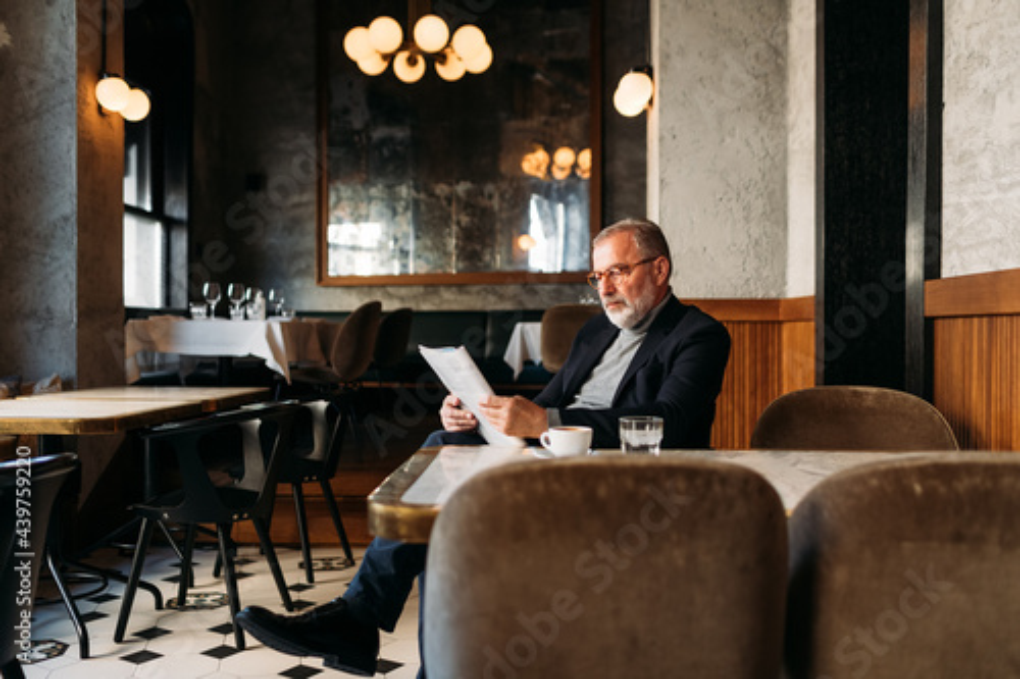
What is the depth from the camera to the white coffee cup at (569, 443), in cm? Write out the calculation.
Opposite edges: (539, 441), (592, 441)
Physical span across the line of sight ≈ 8.7 cm
Span in pixels = 592 - 539 = 53 px
Focal length ≈ 840 px
Depth = focal length * physical span / span in pixels = 840 * 8.7 / 53 = 137.9 cm
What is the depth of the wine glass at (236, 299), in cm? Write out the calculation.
Opposite edges: (236, 283), (236, 320)
Physical span across the line of sight ≈ 24.4 cm
Span in pixels = 320 - 283 = 37 px
Depth = focal length * physical span / span in pixels = 840 * 24.4 / 37 = 553.9 cm
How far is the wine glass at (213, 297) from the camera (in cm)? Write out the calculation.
Opposite edges: (209, 281), (213, 318)
Physical span across the line of sight ≈ 23.1 cm
Span in pixels = sqrt((213 - 209)^2 + (318 - 281)^2) = 37 px
Depth = focal length * physical span / span in pixels = 840 * 23.1 / 37 = 524.4 cm
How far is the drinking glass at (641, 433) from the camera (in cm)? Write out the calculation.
Opposite edges: (618, 434), (663, 434)
Physical span across the line of sight ≈ 7.3 cm
Span in pixels = 663 - 618 = 45 px
Depth = focal length * physical span / span in pixels = 840 * 7.3 / 45 = 136.3 cm
